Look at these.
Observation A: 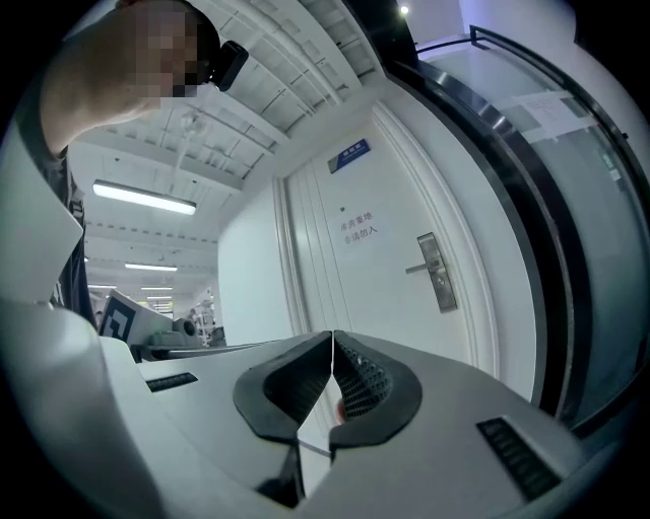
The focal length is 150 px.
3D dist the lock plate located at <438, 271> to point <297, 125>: 65.6 inches.
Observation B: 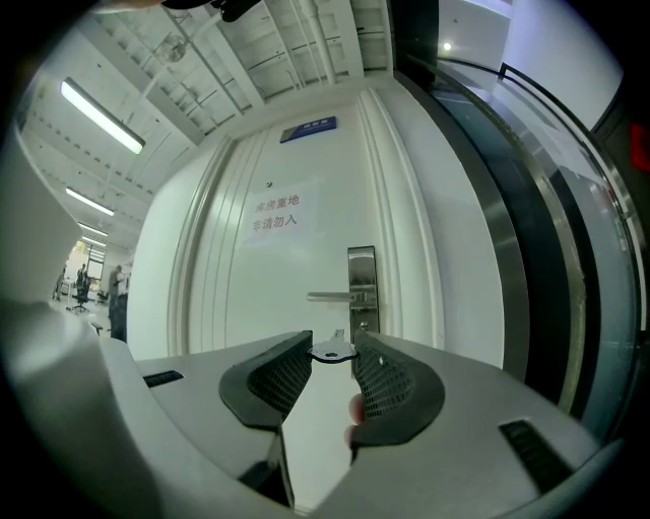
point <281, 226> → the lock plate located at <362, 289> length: 12.8 inches.
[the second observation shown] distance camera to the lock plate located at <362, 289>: 13.9 inches.
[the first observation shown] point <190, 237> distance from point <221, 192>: 61.5 inches.
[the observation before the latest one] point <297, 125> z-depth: 47.3 inches.
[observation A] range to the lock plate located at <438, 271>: 20.9 inches.
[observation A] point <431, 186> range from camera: 21.2 inches.
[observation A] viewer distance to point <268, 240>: 45.5 inches.
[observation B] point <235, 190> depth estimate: 24.7 inches.
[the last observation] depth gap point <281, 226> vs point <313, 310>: 4.1 inches.
